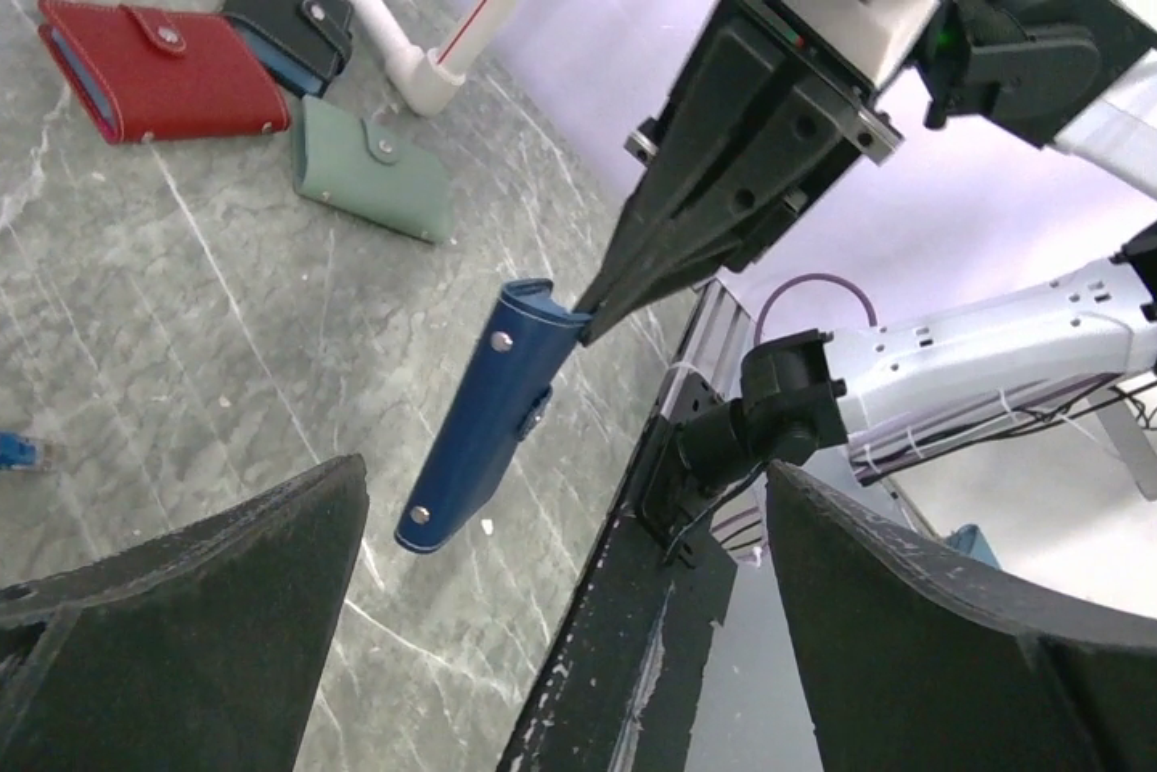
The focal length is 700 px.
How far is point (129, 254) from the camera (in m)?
0.34
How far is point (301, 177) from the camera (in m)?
0.42
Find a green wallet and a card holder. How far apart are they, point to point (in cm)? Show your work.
Green wallet: pixel (373, 176), depth ≈ 45.8 cm
Card holder: pixel (529, 338), depth ≈ 23.9 cm
Offset across the image ≈ 17.5 cm
Depth offset = 45.8 − 23.9 = 21.9 cm
Total distance = √(offset across the image² + depth offset²) = √(17.5² + 21.9²) = 28.0 cm
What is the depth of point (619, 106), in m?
0.73
